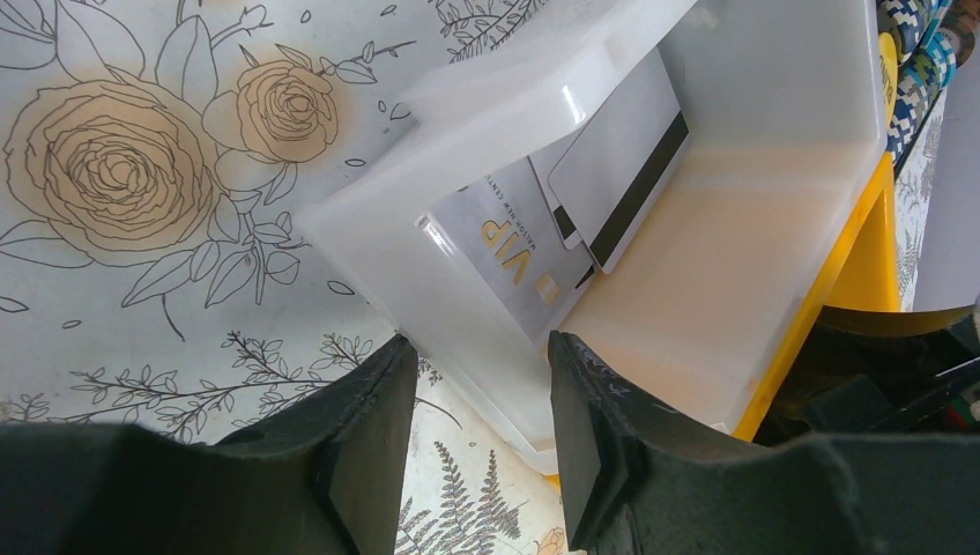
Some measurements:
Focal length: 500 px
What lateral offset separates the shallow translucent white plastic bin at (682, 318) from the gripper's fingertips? 7.1 cm right.
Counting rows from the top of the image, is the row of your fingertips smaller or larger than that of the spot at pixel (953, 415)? Smaller.
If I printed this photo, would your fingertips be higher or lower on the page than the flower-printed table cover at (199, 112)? Lower.
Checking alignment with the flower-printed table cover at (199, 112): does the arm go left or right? Left.
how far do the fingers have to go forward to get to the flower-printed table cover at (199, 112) 2.7 cm.
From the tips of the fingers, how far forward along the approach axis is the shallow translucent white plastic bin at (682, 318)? 2.4 cm.
